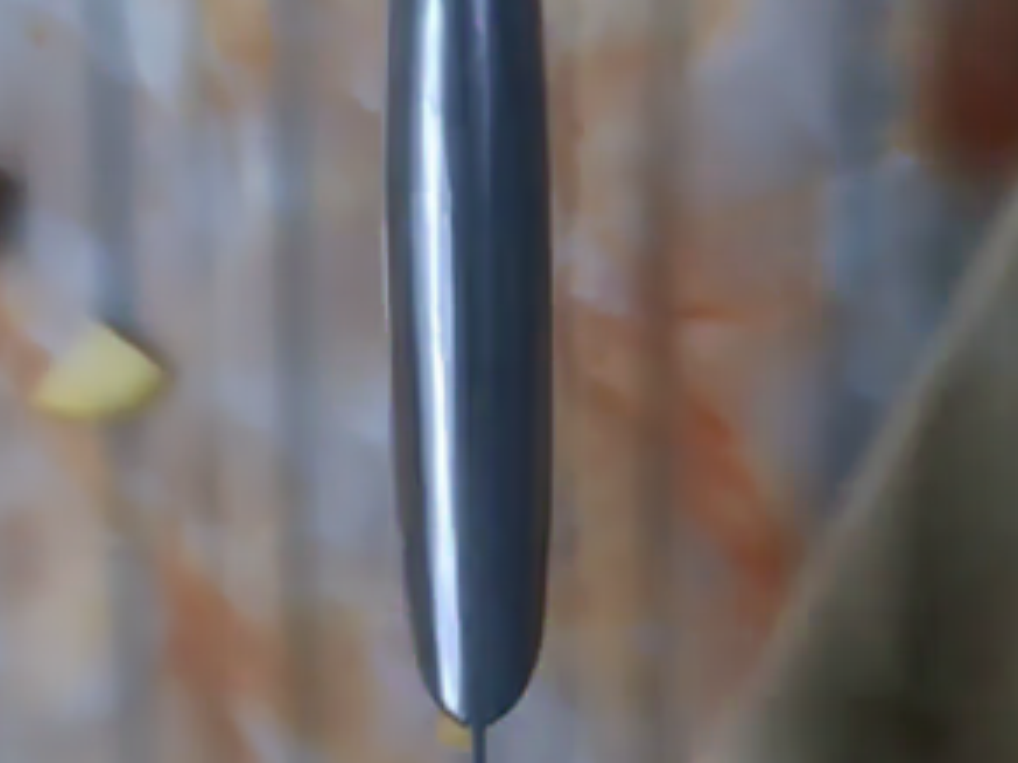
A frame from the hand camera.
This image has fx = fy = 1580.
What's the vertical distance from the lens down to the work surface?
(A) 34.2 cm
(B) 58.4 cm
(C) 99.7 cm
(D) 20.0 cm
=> (A) 34.2 cm
